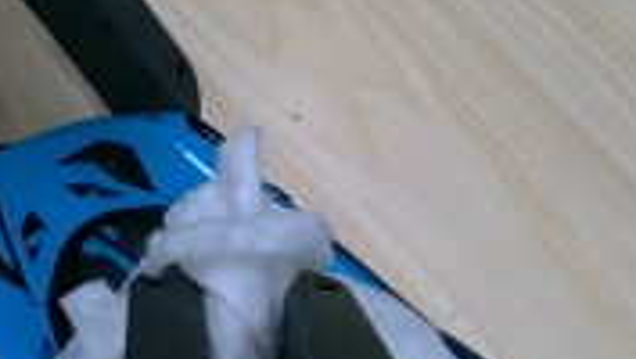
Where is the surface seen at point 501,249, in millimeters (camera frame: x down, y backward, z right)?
(16, -182, 39)

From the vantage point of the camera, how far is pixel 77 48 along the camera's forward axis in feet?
0.528

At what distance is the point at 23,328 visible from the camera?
0.122 m

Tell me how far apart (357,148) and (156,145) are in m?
0.055

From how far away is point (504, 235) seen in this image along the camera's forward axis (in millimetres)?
184

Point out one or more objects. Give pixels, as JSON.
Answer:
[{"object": "crumpled white paper wipe", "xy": [238, 242]}]

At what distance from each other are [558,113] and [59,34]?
0.403 ft

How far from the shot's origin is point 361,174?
0.186 meters

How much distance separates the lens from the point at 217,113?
0.618 feet

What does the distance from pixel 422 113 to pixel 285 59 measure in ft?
0.118

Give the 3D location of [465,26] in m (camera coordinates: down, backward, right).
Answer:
(-0.039, -0.223, 0.037)

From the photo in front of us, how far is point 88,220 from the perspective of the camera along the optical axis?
0.137 m

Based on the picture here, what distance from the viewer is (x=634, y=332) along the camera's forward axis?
0.176 metres

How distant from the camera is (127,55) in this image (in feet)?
0.514

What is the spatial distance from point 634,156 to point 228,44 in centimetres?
10.1
